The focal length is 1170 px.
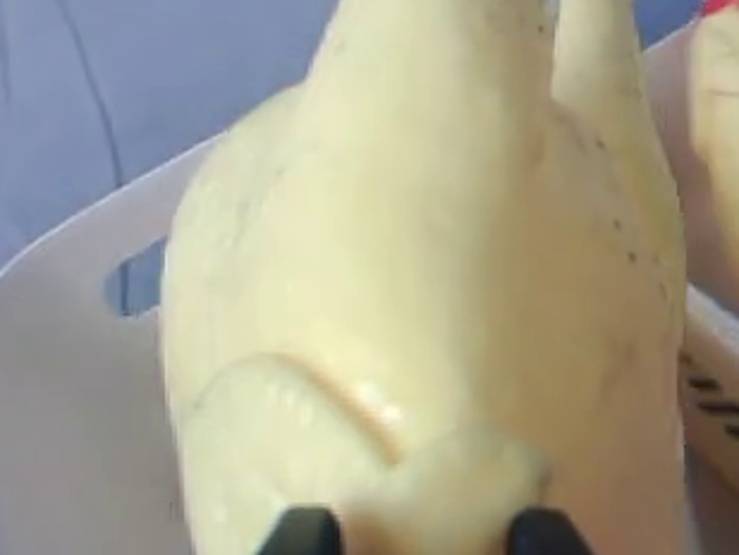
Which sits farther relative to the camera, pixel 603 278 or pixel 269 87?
pixel 269 87

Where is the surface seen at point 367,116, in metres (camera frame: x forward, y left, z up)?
(0.122, 0.000, 0.017)

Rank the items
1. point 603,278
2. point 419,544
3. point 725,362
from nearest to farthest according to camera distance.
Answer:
point 419,544 < point 603,278 < point 725,362

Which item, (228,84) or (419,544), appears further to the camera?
(228,84)

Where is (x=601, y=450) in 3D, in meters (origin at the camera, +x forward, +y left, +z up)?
(0.121, -0.024, -0.018)

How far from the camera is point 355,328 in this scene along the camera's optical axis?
115mm

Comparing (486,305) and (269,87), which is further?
(269,87)

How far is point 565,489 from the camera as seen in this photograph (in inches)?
4.56

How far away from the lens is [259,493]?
0.118 metres

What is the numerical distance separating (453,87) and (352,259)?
0.021 meters

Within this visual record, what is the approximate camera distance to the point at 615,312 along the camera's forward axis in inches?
4.99

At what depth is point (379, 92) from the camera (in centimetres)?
12.2

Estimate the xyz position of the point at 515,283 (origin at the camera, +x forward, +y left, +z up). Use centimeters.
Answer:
(11.7, -1.5, -0.1)

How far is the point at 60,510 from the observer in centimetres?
40.6

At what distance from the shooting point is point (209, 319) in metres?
0.136

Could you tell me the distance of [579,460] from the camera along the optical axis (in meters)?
0.118

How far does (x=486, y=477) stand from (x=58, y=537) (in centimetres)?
31.0

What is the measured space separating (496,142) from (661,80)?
38.8 centimetres

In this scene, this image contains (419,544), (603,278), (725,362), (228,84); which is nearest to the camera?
(419,544)

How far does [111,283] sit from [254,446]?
0.346m

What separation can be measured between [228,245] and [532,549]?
56mm

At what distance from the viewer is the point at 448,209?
11.7 cm
